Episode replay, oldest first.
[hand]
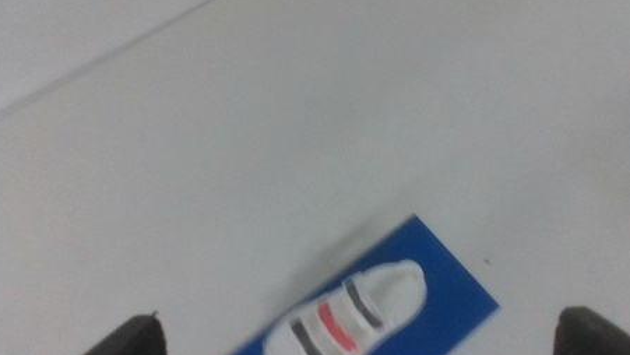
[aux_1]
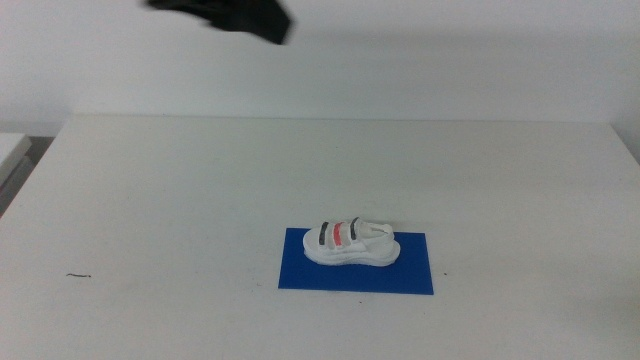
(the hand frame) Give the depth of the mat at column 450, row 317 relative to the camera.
475 mm
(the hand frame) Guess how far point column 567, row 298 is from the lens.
494 mm
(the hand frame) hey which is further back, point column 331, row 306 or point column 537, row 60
point column 537, row 60
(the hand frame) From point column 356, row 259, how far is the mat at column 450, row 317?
85 mm
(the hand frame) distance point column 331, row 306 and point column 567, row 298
205 mm
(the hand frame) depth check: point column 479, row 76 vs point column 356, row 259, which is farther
point column 479, row 76
